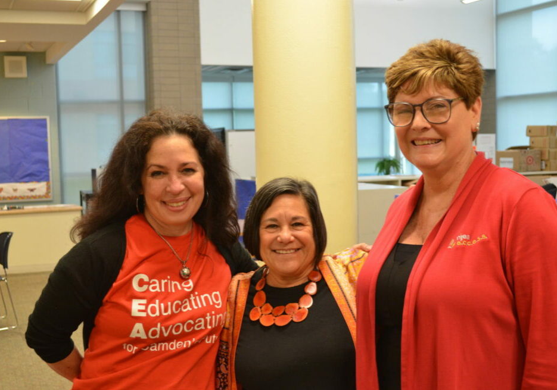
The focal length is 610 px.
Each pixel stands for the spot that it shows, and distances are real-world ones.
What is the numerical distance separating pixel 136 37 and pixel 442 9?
6.53 meters

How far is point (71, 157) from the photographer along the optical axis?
10.4 meters

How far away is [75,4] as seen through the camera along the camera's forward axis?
6780 mm

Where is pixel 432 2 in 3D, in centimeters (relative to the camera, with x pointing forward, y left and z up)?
(1287, -327, 409)

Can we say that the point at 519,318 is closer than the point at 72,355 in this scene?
Yes

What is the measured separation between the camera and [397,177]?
900 centimetres

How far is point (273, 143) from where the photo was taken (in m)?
2.61

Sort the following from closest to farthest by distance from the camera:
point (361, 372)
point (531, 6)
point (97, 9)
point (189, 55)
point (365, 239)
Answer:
1. point (361, 372)
2. point (365, 239)
3. point (97, 9)
4. point (189, 55)
5. point (531, 6)

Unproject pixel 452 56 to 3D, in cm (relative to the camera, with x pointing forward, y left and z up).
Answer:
(146, -42, 33)

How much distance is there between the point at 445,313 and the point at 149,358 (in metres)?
0.82

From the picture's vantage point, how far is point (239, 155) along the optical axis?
972cm

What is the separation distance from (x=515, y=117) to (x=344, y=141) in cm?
1219

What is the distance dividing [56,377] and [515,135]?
11.7 meters

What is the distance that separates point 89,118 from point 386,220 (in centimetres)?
950

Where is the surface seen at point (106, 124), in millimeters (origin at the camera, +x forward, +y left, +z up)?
(10582, 2981, 1221)

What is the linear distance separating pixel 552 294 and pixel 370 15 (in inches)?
464

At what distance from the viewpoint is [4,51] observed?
950 cm

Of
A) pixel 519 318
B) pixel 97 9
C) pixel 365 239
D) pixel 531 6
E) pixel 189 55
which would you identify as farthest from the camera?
pixel 531 6

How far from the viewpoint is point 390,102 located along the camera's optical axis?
1.58 meters

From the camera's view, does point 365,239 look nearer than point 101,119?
Yes

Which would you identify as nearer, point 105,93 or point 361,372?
point 361,372

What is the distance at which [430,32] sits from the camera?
12785 millimetres

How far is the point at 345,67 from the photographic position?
2.60 metres
